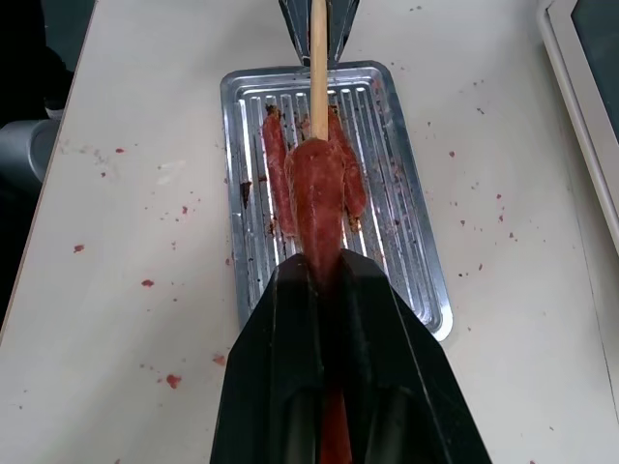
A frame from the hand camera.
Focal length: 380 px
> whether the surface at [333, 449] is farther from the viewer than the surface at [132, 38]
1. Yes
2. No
2
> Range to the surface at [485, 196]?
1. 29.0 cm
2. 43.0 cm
1
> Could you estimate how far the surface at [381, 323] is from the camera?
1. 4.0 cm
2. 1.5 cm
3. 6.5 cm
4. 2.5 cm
3
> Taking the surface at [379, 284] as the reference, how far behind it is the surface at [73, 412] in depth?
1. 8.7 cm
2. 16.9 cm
2
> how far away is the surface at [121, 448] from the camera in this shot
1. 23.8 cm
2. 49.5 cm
1
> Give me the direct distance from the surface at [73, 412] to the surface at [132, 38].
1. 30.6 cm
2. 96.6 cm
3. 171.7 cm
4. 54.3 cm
1
